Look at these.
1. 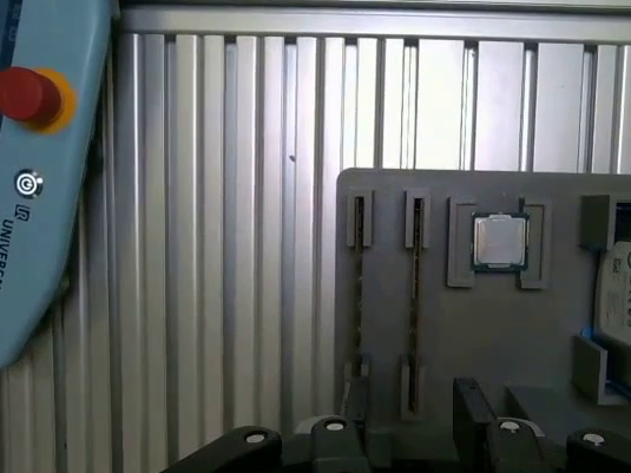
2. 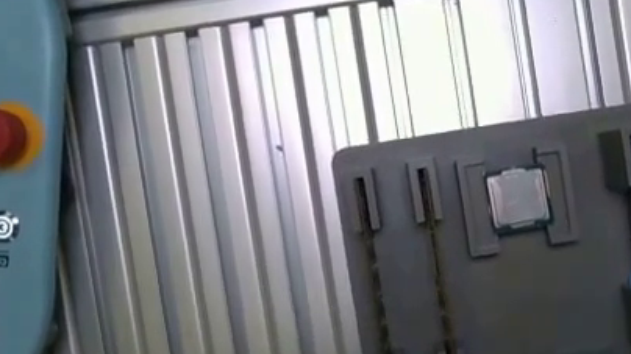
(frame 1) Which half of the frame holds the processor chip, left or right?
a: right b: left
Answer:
a
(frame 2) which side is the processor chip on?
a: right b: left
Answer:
a
